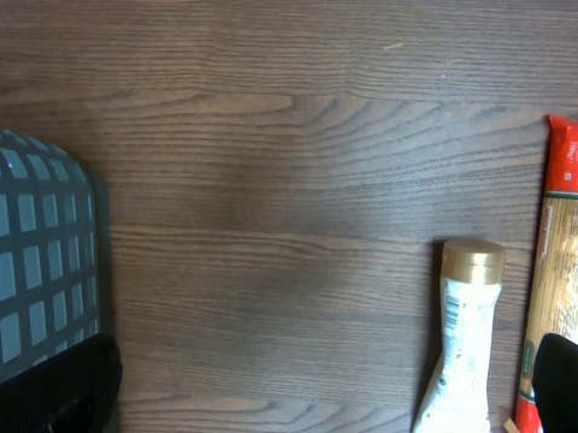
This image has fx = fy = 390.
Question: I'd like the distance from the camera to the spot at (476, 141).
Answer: 0.338 m.

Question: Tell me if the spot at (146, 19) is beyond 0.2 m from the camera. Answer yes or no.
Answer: Yes

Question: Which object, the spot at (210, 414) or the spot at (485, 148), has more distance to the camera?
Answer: The spot at (210, 414) is deeper.

